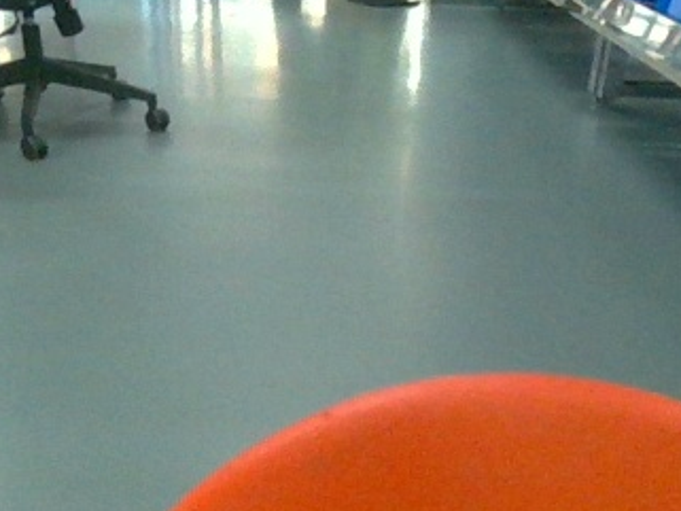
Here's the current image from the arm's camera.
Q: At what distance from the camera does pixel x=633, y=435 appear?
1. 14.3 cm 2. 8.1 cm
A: 2
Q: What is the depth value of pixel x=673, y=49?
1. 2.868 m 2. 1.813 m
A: 2
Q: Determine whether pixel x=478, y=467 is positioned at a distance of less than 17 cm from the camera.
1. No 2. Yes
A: 2
